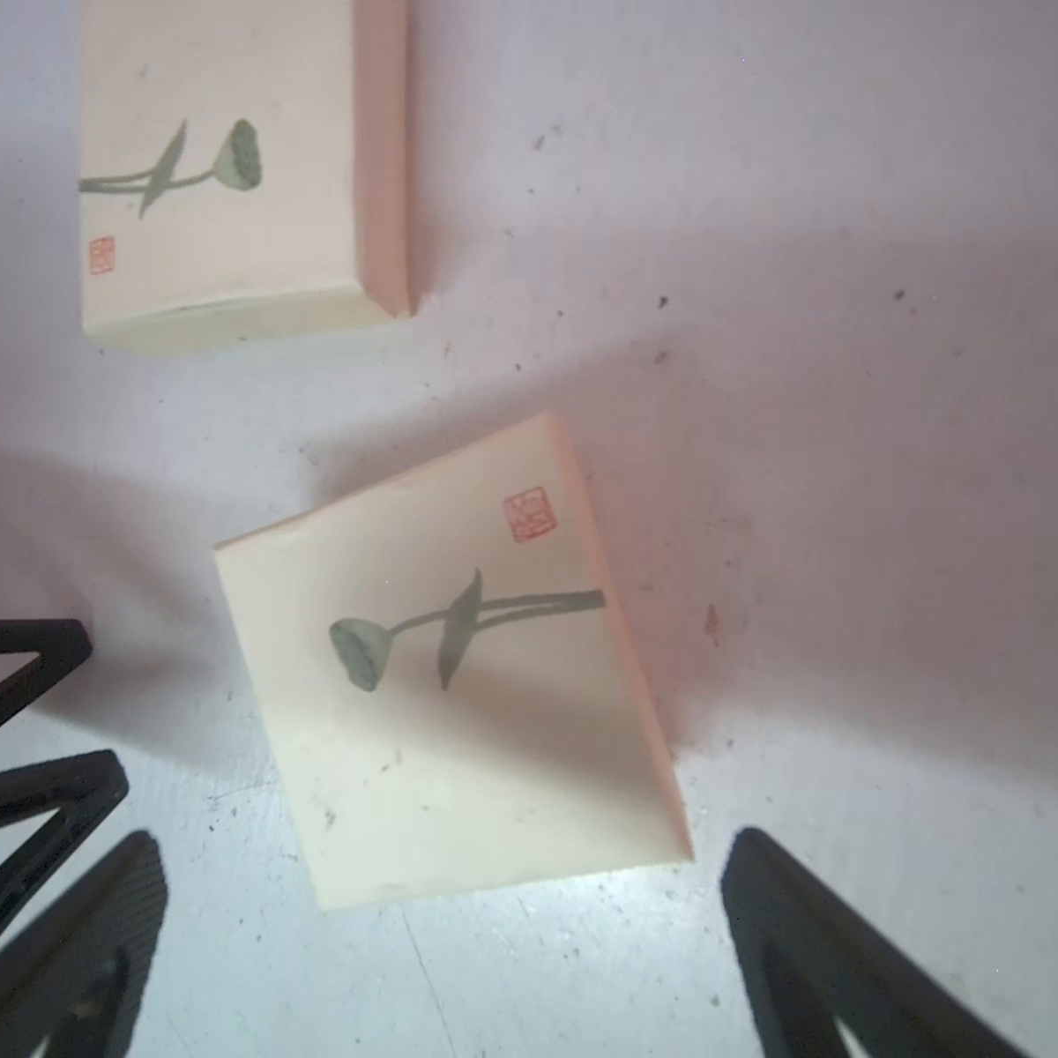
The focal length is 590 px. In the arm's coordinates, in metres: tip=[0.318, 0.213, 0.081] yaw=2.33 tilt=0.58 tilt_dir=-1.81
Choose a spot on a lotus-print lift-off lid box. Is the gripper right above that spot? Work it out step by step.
Lotus-print lift-off lid box: pixel (242, 100)
Where the gripper would land: (505, 777)
Error right in the picture: about -0.068 m
Error up in the picture: about 0.152 m
Picture right, in the arm's axes = (cos(yaw), sin(yaw)) = (cos(2.33), sin(2.33)) = (-0.688, 0.725)
Picture up, in the arm's axes = (-sin(yaw), cos(yaw)) = (-0.725, -0.688)
Move = error right * picture right + error up * picture up = -0.068 * (-0.688, 0.725) + 0.152 * (-0.725, -0.688) = (-0.063, -0.154) m
Target = tip + move = (0.318, 0.213) + (-0.063, -0.154) = (0.255, 0.059) m
Distance to move = sqrt((-0.063)^2 + (-0.154)^2) = 0.166 m
Lined up (within 0.02 m)? 0.166 >= 0.02, so no
